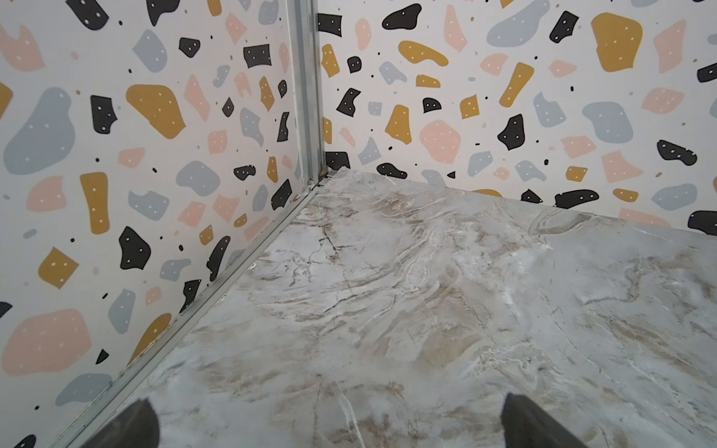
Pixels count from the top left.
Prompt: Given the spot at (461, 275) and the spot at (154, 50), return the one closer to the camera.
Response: spot at (154, 50)

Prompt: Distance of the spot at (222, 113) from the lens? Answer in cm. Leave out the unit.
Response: 39.1

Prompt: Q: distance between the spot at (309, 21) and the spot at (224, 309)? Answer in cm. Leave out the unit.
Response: 37.3

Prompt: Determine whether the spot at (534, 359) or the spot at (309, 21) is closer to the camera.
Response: spot at (534, 359)

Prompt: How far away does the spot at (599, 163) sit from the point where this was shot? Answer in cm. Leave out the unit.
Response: 45.8

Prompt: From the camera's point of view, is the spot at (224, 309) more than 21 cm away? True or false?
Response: true

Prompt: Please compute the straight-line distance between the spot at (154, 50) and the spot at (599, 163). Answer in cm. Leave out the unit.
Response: 51.6

